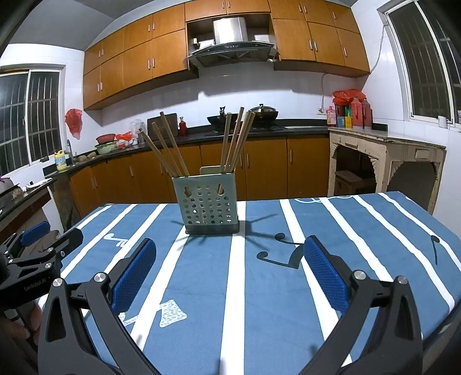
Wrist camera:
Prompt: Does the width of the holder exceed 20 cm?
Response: No

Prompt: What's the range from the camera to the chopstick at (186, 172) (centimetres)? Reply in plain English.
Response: The distance between the camera and the chopstick at (186, 172) comes out to 36.3 cm.

